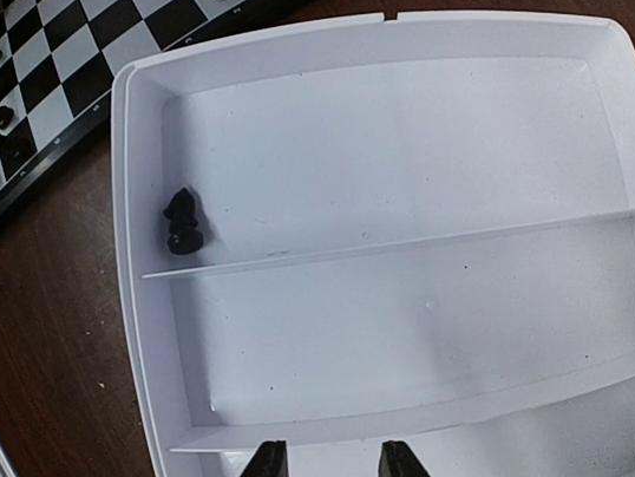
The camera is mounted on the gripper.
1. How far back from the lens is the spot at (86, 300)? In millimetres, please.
201 millimetres
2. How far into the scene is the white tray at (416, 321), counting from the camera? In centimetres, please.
18.4 centimetres
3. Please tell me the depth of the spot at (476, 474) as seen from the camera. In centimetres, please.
17.3 centimetres
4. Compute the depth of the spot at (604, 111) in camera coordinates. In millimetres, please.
187 millimetres
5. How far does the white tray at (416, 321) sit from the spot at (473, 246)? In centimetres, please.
4.7 centimetres
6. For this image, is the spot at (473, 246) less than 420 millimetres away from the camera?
yes
